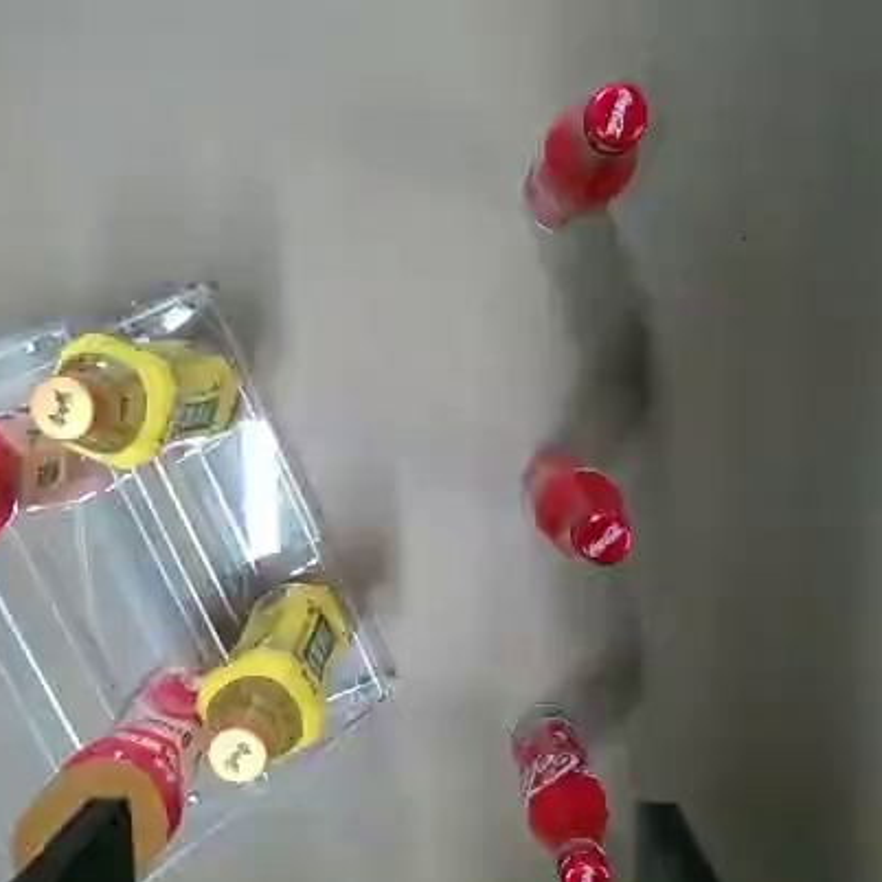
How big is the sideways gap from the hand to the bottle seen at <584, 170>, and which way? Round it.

3 inches to the right or so.

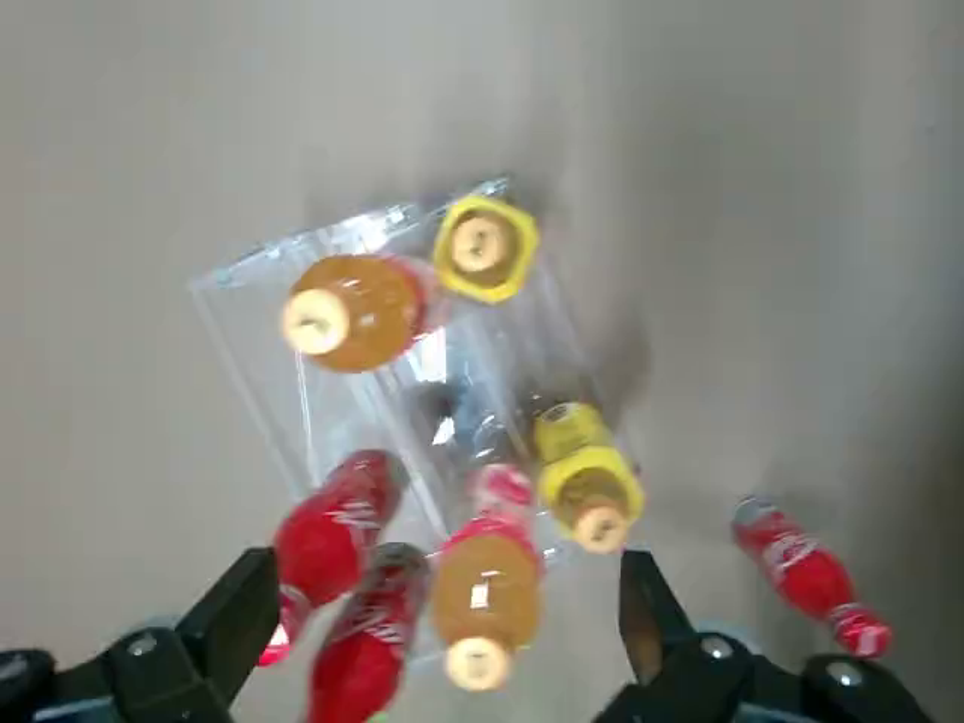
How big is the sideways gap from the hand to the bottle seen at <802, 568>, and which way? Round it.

10 inches to the right or so.

